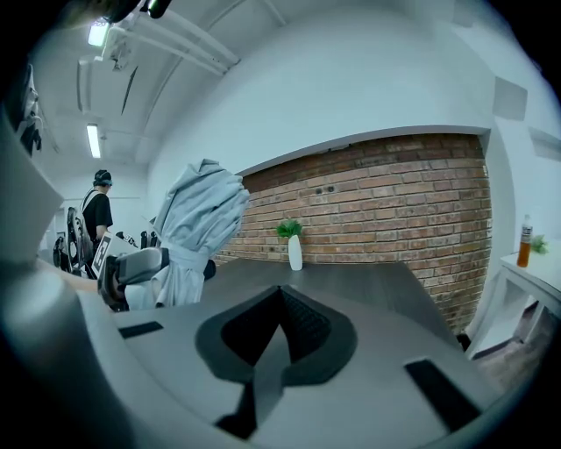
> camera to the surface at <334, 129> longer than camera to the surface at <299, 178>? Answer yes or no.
no
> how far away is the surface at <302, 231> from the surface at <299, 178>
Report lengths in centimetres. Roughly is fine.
That's roughly 35 cm.
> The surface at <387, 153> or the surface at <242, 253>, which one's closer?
The surface at <387, 153> is closer.
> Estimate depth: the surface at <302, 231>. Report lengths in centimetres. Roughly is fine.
Looks like 86 cm.
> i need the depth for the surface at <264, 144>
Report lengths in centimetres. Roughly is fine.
Looks like 78 cm.
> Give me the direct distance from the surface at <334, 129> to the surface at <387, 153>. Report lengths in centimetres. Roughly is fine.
About 33 cm apart.
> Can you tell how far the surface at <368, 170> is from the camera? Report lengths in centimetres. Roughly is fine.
63 cm, roughly.
